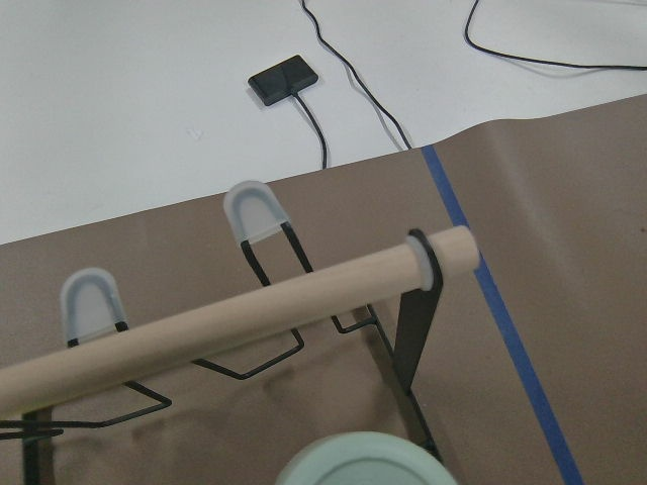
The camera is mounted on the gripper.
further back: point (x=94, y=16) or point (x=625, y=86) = point (x=94, y=16)
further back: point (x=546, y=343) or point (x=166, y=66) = point (x=166, y=66)
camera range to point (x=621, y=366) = 29 centimeters
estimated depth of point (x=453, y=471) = 27 centimeters
